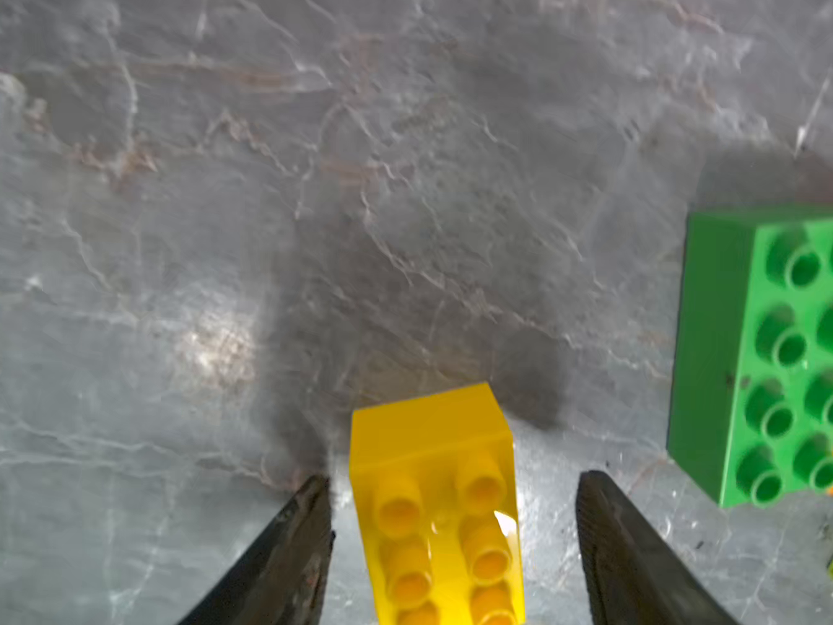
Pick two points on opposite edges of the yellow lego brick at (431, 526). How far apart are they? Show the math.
True size ≈ 3.1 cm
Edges: (362, 539), (517, 510)
Size in the image = √((517 - 362)² + (539 - 510)²) = 158 px
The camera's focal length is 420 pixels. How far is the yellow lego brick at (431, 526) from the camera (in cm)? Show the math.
Depth = focal length · true size / size in the image = 420 · 3.1 / 158 = 8.2 cm
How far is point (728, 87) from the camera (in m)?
0.094
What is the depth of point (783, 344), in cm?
9.0
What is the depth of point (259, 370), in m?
0.088
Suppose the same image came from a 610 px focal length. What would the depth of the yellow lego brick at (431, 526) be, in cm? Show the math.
Depth = focal length · true size / size in the image = 610 · 3.1 / 158 = 12.0 cm
